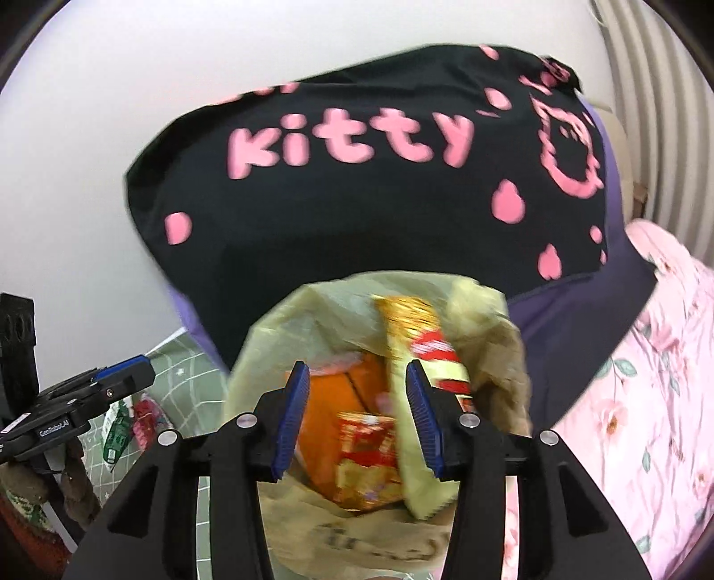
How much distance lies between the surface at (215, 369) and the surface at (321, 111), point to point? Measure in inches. That's roughly 13.7 inches.
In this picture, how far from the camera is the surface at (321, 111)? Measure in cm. It's about 25.1 centimeters away.
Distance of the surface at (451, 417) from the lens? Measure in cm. The depth is 7.9 centimeters.
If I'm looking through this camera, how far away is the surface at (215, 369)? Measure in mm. The surface at (215, 369) sits about 335 millimeters away.
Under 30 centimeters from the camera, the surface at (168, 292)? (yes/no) No
